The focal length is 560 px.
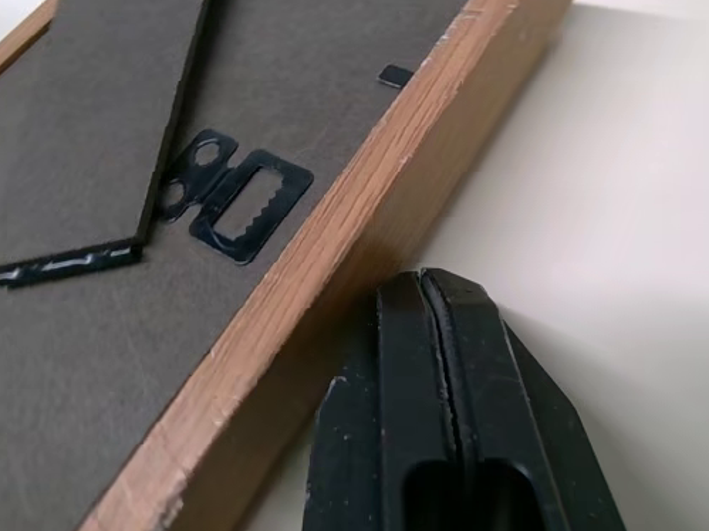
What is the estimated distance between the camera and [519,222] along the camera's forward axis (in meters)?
0.108

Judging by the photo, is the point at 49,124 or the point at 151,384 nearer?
the point at 151,384

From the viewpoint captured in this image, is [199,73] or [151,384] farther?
[199,73]

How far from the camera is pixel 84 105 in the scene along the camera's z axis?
0.404 feet

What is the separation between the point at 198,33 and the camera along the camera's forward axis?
124mm

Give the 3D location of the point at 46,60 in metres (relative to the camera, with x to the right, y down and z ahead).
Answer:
(-0.076, -0.051, 0.137)

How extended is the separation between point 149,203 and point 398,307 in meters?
0.052

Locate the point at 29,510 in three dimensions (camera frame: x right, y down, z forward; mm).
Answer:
(-47, 35, 82)

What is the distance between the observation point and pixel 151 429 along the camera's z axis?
81mm

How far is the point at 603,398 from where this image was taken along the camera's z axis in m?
0.088

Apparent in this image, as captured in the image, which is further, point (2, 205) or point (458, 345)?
point (2, 205)

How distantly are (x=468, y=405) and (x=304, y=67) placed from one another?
0.077m

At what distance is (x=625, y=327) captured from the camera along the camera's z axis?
0.092m

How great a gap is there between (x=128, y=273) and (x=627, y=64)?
0.110m

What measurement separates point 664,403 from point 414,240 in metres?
0.047

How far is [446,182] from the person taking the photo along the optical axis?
10.0 centimetres

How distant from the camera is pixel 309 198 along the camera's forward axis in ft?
0.312

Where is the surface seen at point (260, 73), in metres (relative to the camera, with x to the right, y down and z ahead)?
(-0.019, -0.040, 0.115)

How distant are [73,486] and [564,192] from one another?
3.82 inches

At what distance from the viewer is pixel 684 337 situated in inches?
3.50

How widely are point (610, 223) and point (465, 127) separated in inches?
1.28
